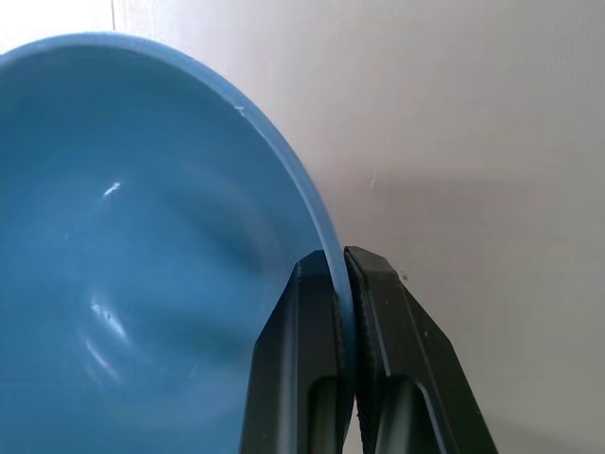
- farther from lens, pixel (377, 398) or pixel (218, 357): Pixel (218, 357).
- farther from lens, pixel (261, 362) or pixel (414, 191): Pixel (414, 191).
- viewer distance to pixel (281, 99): 5.6 inches.
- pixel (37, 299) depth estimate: 5.4 inches.
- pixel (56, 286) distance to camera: 5.4 inches.
